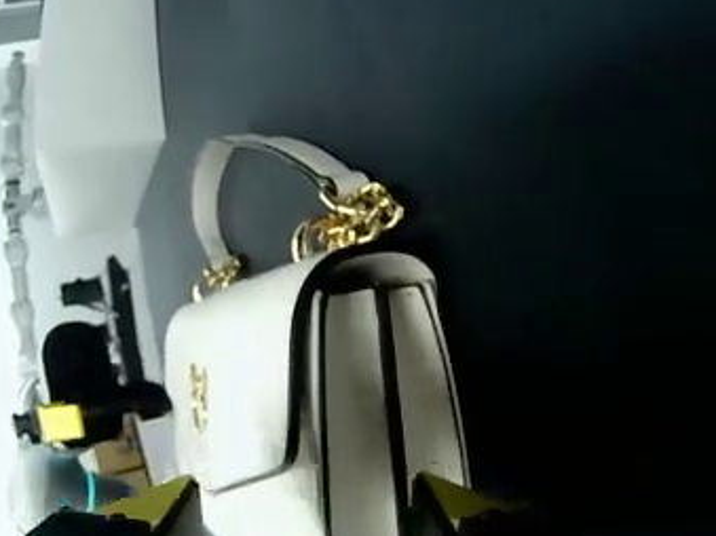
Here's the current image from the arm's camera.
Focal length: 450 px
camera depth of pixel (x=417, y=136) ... 13.8 centimetres
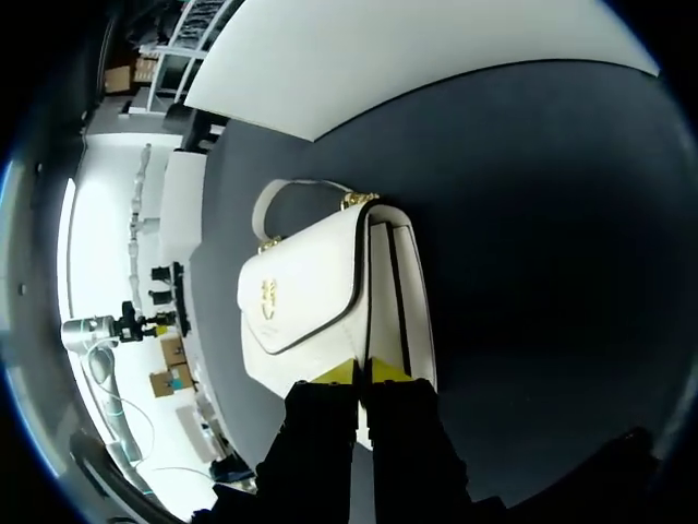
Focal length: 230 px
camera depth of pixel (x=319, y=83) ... 13.4 centimetres
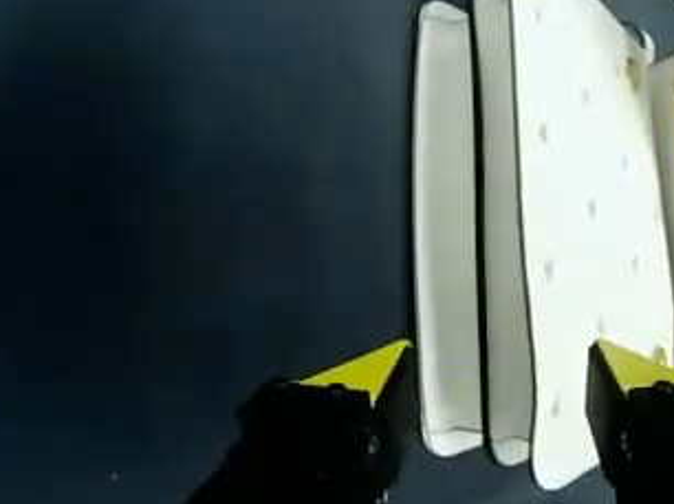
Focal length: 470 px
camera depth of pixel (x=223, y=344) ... 14.8 centimetres
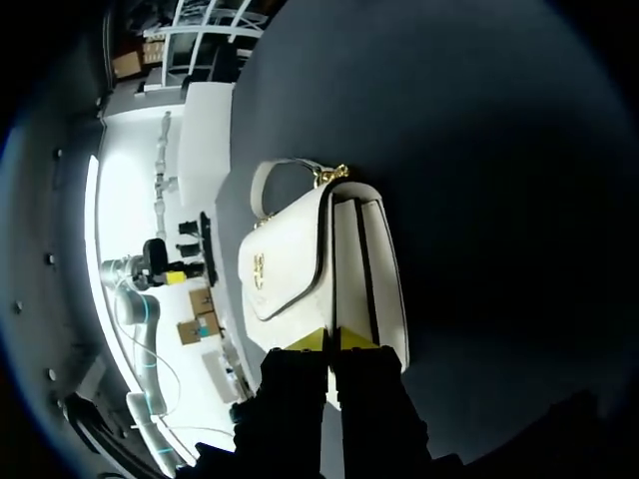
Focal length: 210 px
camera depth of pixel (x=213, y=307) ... 231.4 centimetres
